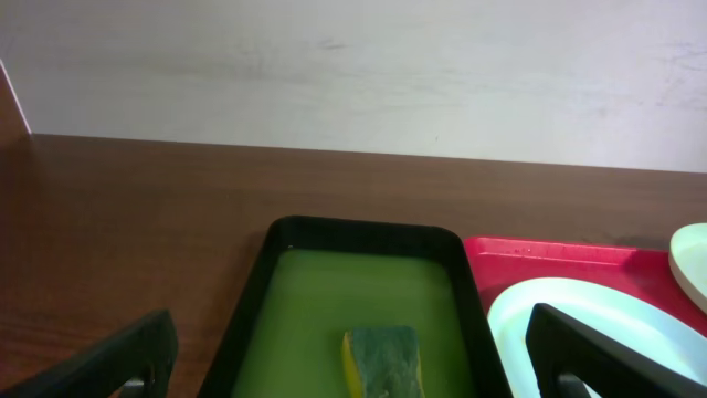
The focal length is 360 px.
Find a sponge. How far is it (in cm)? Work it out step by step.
Pixel: (379, 349)
Endpoints: (344, 365), (419, 361)
Size in the image = √((419 − 344)² + (365 − 361)²) = 75 px
True size ≈ 5.2 cm
Depth = focal length × true size ÷ size in the image = 360 × 5.2 ÷ 75 = 25.0 cm
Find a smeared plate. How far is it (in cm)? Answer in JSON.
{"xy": [612, 311], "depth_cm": 32.2}
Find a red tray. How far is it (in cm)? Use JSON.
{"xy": [509, 261], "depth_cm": 38.4}
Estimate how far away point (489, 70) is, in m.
0.556
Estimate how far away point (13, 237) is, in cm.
36.9
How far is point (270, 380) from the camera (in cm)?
24.8
